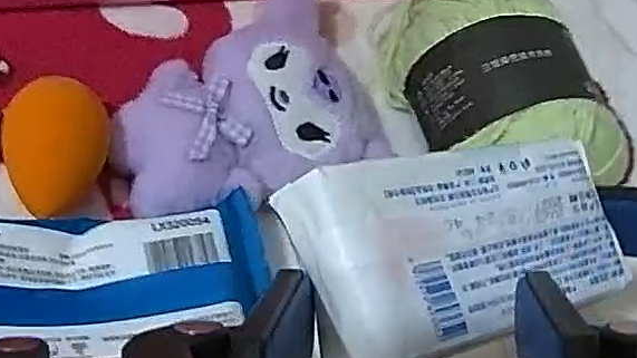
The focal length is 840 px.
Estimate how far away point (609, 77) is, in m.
0.418
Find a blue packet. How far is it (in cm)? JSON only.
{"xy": [89, 279], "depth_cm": 25.3}
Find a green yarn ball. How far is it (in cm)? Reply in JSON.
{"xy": [502, 78], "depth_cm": 31.1}
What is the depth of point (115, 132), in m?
0.293
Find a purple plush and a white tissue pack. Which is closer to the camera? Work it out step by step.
Purple plush: pixel (257, 112), depth ≈ 30.1 cm
White tissue pack: pixel (446, 257), depth ≈ 15.4 cm
Comparison: 15.4 < 30.1
Closer to the camera: white tissue pack
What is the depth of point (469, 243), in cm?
15.8
